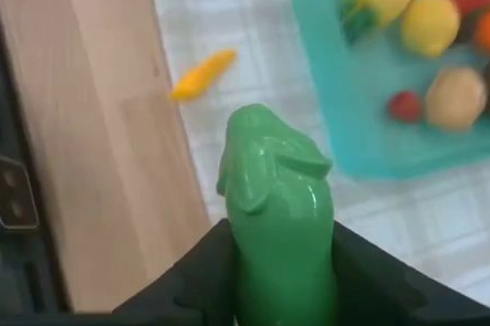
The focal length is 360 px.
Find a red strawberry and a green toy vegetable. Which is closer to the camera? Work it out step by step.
Red strawberry: at (404, 104), depth ~ 29.0 cm
Green toy vegetable: at (273, 169), depth ~ 8.9 cm
Depths: 8.9 < 29.0
Closer to the camera: green toy vegetable
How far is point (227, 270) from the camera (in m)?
0.07
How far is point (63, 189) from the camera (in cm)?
24.8
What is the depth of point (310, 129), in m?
0.28
